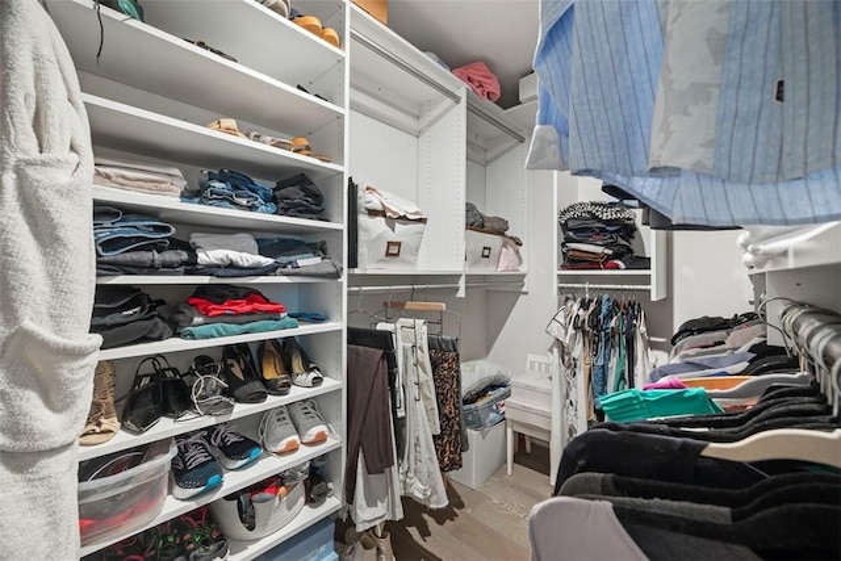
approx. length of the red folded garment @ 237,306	296 mm.
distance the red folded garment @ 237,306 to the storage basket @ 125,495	529 mm.
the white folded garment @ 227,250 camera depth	1186 mm.
